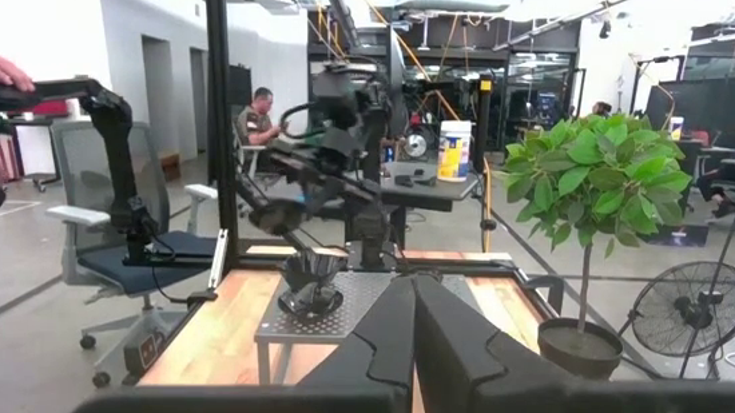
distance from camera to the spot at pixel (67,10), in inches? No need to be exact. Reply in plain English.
From where the picture was taken, the spot at pixel (67,10) is about 182 in away.

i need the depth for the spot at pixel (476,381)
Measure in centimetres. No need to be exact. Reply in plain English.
From the viewpoint of this photo, the spot at pixel (476,381) is 6 cm away.

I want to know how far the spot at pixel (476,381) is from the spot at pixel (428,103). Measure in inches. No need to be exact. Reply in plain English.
Measured in 3D, the distance from the spot at pixel (476,381) to the spot at pixel (428,103) is 68 in.

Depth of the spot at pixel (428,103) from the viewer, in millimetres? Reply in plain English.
From where the picture was taken, the spot at pixel (428,103) is about 1721 mm away.

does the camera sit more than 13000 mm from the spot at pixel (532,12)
no

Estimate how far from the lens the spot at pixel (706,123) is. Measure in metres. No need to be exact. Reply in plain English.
The distance between the lens and the spot at pixel (706,123) is 4.27 m.

